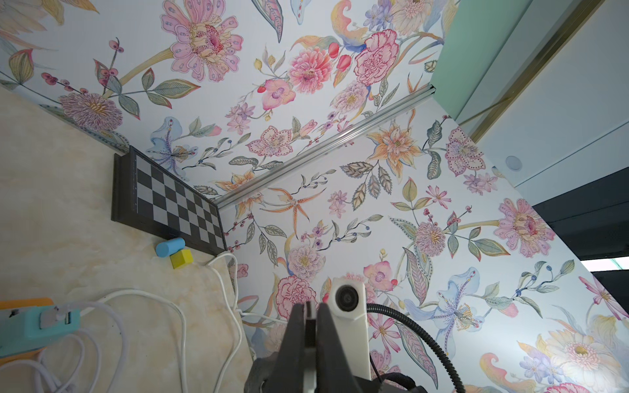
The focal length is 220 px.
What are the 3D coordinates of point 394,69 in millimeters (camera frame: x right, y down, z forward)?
(269, -373, 718)

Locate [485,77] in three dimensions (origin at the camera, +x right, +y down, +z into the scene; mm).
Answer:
(1016, -624, 1291)

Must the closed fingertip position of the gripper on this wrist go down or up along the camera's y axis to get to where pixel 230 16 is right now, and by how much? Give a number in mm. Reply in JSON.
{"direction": "up", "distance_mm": 350}

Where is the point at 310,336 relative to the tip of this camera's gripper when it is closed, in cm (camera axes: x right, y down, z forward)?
(-0.1, 0.3, -0.9)

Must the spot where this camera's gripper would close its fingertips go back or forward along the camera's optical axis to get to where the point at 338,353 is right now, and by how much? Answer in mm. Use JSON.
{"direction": "back", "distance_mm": 27}

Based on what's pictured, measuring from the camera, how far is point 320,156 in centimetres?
87.6

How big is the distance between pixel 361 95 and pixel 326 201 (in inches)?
14.41

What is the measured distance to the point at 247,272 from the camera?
0.772 metres

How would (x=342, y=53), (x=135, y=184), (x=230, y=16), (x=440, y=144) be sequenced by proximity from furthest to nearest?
(x=440, y=144), (x=342, y=53), (x=135, y=184), (x=230, y=16)

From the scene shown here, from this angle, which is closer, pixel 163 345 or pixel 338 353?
pixel 338 353

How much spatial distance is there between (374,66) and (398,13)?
0.437ft

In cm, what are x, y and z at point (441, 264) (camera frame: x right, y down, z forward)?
(40.1, 21.2, 68.1)

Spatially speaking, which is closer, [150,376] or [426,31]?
[150,376]

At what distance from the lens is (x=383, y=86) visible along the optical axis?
0.763 meters

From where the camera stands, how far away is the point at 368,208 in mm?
778

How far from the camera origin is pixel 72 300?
11.22 inches

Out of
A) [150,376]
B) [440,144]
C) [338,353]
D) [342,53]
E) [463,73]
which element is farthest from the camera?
[463,73]

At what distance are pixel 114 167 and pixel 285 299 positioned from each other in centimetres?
56.1

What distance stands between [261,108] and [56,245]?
18.29 inches

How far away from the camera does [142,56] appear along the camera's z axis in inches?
15.41

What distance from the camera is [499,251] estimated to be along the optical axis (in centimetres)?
66.8

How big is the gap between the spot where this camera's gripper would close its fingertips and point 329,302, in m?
0.125

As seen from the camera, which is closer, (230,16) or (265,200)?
(230,16)

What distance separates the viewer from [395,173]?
80.5 centimetres

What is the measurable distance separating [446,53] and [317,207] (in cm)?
81.6

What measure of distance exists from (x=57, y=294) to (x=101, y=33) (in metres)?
0.358

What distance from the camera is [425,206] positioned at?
74.7cm
